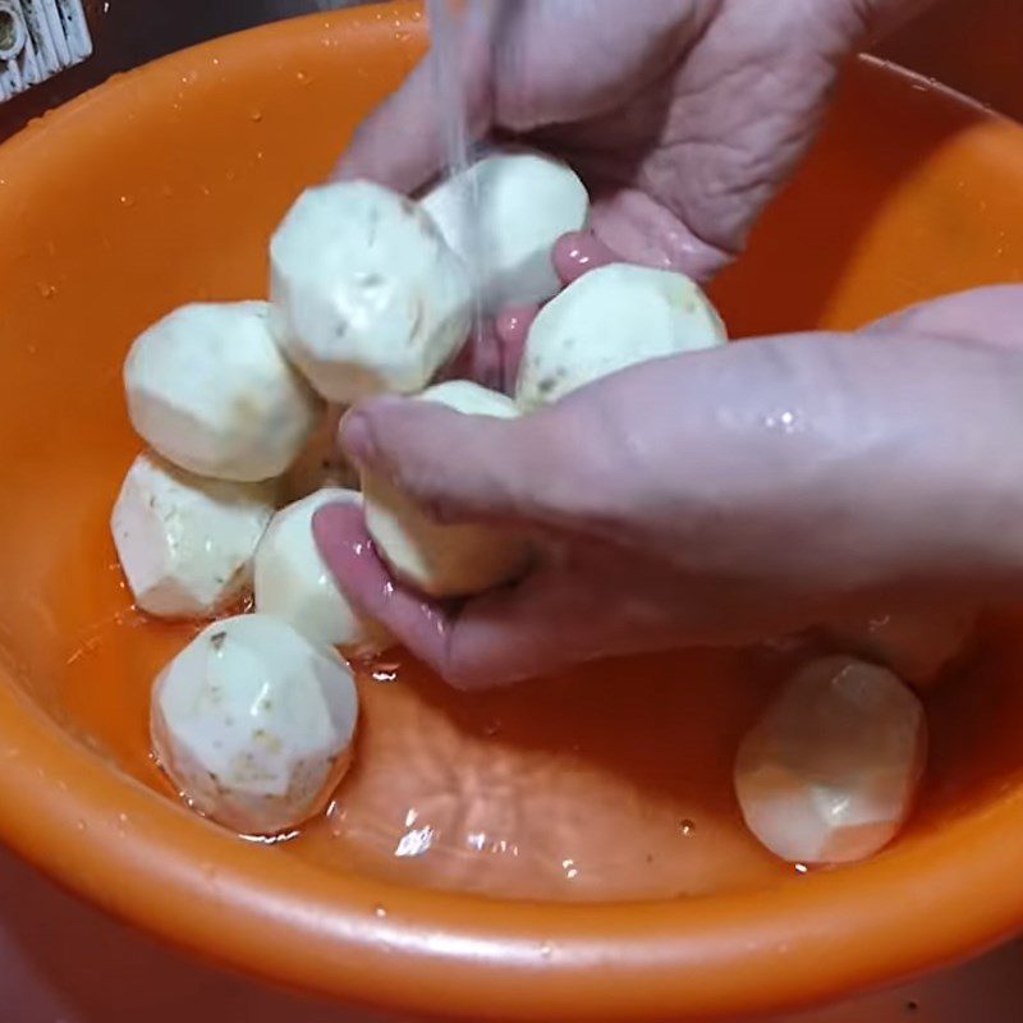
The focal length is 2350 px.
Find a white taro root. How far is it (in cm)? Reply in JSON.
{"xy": [365, 292], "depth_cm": 51.8}
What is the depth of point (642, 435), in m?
0.448
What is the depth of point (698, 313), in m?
0.531
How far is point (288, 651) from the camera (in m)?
0.542
